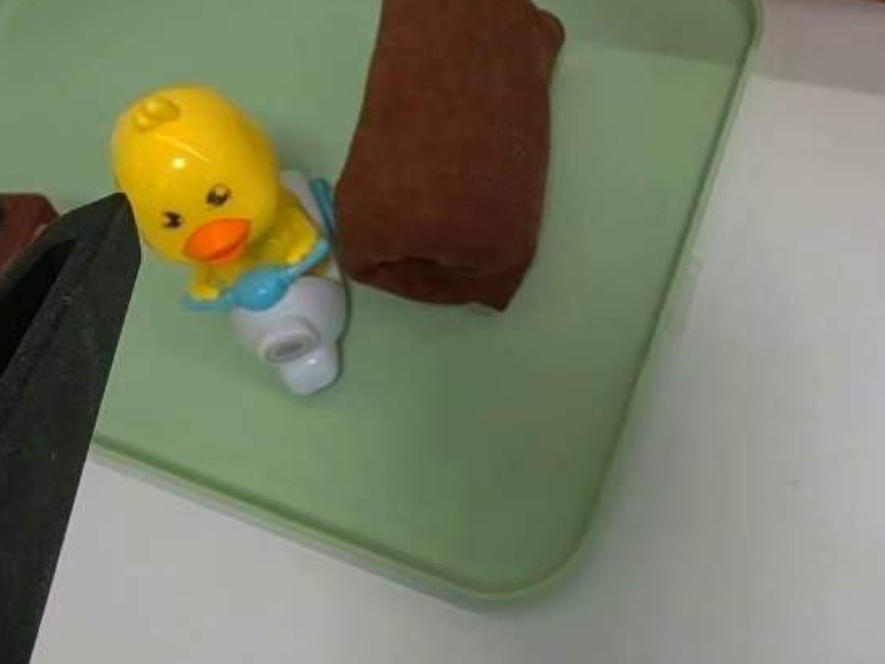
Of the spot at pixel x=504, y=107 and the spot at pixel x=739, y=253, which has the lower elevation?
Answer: spot at pixel x=739, y=253
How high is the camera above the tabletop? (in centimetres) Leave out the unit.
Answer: 35.6
